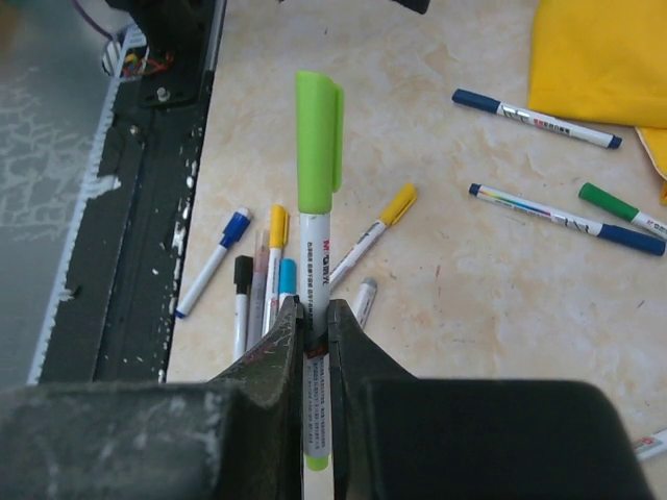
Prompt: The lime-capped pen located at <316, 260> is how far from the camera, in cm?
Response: About 13.1 centimetres.

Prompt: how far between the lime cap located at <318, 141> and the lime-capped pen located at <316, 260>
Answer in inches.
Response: I get 1.5 inches.

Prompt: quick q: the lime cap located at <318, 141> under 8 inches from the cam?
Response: Yes

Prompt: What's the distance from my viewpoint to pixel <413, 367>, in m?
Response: It's roughly 0.299 metres from the lens.

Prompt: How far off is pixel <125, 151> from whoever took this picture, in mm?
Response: Depth: 430 millimetres.

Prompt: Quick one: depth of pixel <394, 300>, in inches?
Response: Roughly 12.6 inches.

